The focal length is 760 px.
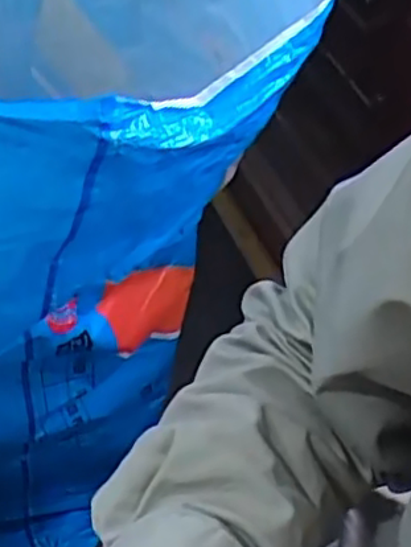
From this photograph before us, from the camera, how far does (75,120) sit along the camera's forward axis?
1.509ft

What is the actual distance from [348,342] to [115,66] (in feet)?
2.151

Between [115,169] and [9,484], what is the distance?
580 millimetres

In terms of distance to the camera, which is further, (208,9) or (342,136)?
(342,136)

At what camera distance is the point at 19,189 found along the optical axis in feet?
1.619

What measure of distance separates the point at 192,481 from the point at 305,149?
999 mm

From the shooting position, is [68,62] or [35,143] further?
[68,62]

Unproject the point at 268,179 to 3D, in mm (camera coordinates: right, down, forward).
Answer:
(105, -160, 1432)

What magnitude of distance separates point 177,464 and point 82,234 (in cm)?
28.6

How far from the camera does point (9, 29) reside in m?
0.794

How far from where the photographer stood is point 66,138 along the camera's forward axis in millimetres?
465

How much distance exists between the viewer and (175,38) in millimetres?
835

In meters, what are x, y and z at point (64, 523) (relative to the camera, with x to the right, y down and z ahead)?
(-0.194, 0.347, 1.010)

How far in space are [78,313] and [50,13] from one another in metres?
0.319

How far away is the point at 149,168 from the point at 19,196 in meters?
0.087

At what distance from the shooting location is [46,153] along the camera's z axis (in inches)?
18.62

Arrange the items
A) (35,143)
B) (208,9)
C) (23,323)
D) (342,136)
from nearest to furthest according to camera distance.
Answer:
1. (35,143)
2. (23,323)
3. (208,9)
4. (342,136)

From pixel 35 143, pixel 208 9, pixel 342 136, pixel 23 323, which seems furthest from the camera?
pixel 342 136

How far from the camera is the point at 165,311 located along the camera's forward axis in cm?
85.7

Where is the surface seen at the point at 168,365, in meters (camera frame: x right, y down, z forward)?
(-0.046, 0.113, 0.935)

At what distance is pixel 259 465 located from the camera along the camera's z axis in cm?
29.4

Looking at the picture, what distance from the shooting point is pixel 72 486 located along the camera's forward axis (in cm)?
98.8
